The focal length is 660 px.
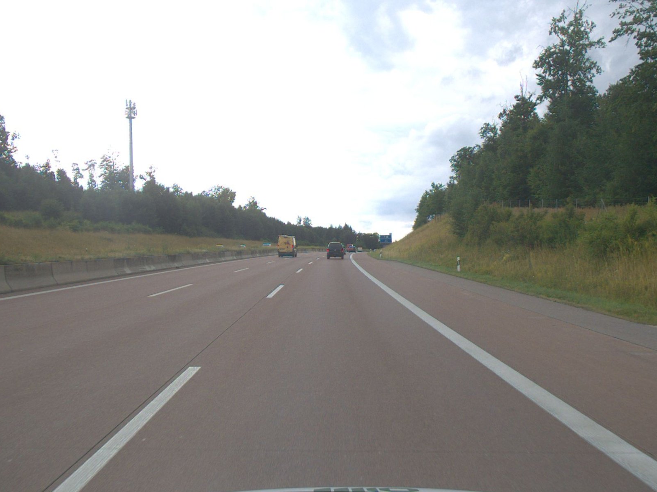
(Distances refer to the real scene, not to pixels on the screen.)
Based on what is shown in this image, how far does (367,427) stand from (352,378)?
6.37ft

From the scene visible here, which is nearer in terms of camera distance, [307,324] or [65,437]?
[65,437]

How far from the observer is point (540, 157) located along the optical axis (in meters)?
75.2

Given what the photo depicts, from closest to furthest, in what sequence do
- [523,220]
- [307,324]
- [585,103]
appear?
[307,324], [523,220], [585,103]

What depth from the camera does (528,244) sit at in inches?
1482

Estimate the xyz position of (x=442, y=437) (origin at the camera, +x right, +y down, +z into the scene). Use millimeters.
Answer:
(927, 1486, 5383)

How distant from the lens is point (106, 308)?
15622 millimetres

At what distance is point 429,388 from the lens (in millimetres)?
7199

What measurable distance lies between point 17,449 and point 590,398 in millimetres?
5314

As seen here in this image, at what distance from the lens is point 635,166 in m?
53.2

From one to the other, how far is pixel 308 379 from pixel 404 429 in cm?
215

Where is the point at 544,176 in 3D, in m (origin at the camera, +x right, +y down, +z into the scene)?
(21.92, -6.67, 67.05)

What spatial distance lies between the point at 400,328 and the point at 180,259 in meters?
34.2

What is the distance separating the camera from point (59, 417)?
5866mm

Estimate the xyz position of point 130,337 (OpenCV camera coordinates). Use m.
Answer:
(-3.26, 1.43, 10.95)

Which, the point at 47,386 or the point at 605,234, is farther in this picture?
the point at 605,234

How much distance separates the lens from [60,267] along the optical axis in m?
24.9

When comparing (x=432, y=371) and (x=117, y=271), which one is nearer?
(x=432, y=371)

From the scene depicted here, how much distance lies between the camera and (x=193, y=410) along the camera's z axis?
6119 millimetres

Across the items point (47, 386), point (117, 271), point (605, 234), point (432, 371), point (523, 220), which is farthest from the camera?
point (523, 220)

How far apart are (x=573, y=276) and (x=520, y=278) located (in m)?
3.81

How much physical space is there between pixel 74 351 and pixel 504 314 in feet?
30.8

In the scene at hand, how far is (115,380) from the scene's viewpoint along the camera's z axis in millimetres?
7432
